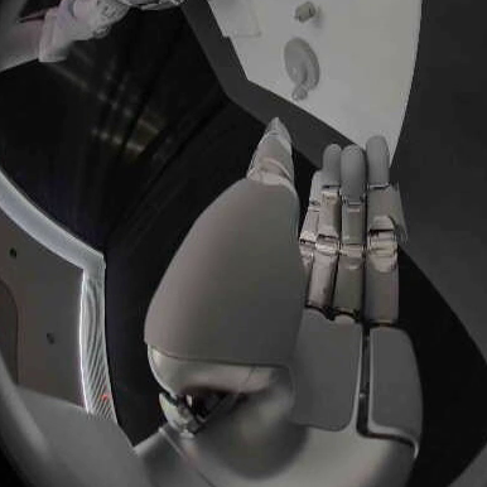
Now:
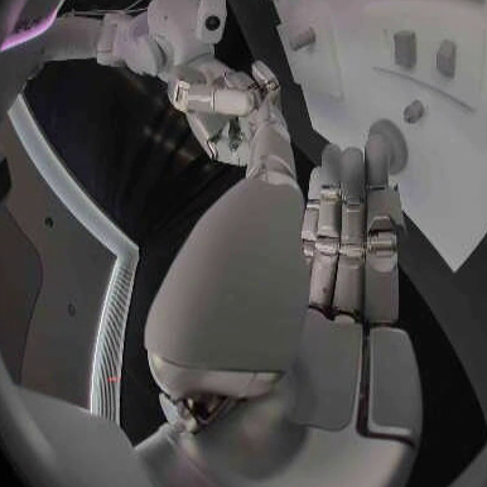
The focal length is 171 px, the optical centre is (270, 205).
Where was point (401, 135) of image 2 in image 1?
[308, 43]
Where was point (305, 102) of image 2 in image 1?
[236, 55]
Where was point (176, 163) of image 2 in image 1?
[125, 158]
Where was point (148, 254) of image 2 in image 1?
[113, 258]
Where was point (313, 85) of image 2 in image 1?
[238, 32]
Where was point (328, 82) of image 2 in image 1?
[245, 23]
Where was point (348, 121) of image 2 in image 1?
[269, 55]
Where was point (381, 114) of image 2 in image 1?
[290, 33]
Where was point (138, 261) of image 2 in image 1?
[105, 269]
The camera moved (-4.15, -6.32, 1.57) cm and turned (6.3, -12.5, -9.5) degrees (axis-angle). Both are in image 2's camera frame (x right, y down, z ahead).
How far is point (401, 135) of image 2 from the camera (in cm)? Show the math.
Match in image 1: (308, 43)
Lens distortion: too large to triangulate
Depth ≈ 15.3 cm
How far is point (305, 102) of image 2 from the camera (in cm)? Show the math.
Match in image 1: (236, 55)
Lens distortion: too large to triangulate
Depth ≈ 38.4 cm
